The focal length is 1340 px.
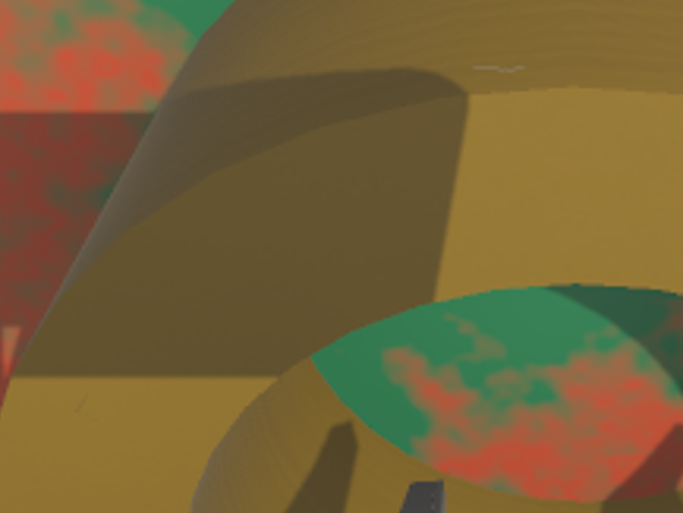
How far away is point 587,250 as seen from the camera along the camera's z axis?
4.17 inches

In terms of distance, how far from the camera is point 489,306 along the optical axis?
6.77 inches

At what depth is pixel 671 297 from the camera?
0.167 m

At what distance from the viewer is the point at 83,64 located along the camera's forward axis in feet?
0.524
